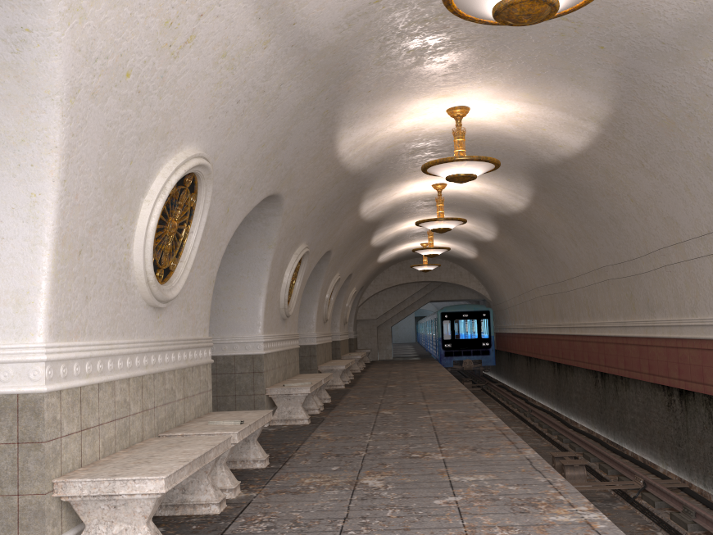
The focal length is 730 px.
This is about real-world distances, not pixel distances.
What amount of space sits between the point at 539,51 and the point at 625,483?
580cm

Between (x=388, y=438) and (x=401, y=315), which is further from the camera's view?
(x=401, y=315)

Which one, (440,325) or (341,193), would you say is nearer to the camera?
(341,193)

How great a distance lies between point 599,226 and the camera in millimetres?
11545

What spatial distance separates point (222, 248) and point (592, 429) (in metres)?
10.2

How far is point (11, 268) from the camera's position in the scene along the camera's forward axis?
392 centimetres

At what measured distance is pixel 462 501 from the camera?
5076 mm

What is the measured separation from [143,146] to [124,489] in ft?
6.97

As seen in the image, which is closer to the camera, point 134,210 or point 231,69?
point 134,210

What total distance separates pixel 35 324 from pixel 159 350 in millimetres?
1762

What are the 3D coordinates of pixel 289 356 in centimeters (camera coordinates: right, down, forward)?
(-110, 148, 1207)

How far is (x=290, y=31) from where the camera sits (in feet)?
17.9

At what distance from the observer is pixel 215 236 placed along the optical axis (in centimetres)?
689

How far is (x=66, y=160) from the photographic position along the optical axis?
12.7 feet

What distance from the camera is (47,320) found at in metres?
3.94

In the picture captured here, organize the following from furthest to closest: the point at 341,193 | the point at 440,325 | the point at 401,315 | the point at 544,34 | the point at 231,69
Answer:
the point at 401,315 > the point at 440,325 > the point at 341,193 > the point at 544,34 > the point at 231,69

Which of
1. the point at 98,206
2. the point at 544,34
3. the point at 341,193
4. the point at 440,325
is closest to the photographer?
the point at 98,206

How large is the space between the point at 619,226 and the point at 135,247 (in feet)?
25.8

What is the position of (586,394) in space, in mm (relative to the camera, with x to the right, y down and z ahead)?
(4824, 2665, 15054)

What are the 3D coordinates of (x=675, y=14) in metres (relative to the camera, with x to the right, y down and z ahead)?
(2.54, -2.01, 5.73)

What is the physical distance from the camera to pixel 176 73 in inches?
181

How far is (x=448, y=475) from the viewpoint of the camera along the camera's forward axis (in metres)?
6.00

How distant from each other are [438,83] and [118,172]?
467 cm
